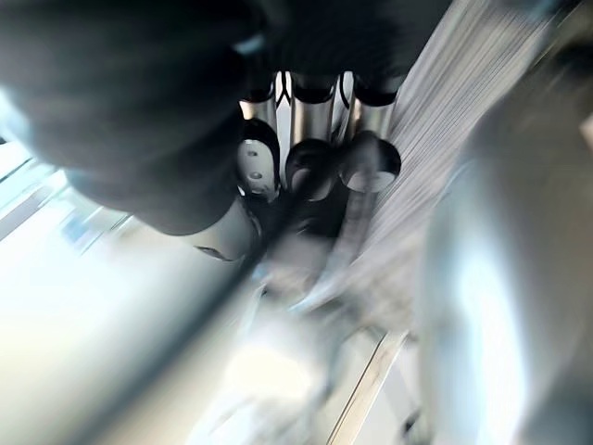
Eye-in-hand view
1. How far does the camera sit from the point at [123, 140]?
Approximately 6.1 centimeters
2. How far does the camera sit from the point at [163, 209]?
Approximately 8.5 centimeters
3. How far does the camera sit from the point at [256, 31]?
Approximately 6.1 centimeters
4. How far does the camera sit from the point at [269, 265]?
Approximately 19.9 centimeters
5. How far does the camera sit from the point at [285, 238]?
Approximately 19.4 centimeters
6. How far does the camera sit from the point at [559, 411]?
Approximately 9.6 centimeters
